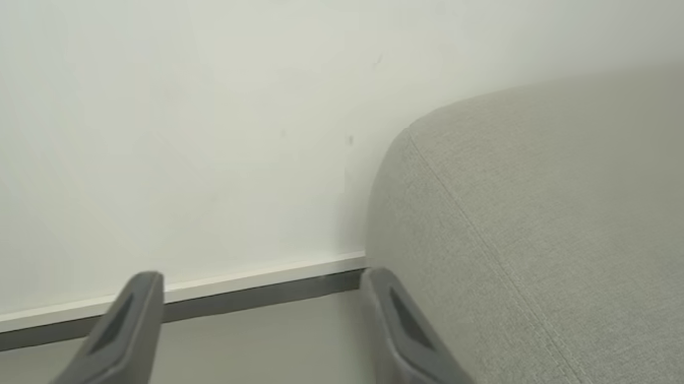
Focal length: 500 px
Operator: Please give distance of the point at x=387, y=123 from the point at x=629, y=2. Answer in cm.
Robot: 30.6 centimetres
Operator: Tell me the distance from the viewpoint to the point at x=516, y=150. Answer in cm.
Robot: 42.1 centimetres
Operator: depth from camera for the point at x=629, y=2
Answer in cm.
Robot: 65.0 centimetres
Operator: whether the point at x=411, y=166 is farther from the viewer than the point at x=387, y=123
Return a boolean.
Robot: false
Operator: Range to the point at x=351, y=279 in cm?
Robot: 75.6 centimetres
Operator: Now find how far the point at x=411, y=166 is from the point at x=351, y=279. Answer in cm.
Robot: 31.7 centimetres
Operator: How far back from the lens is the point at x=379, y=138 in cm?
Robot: 66.7 centimetres
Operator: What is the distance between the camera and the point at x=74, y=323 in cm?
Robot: 69.0 centimetres
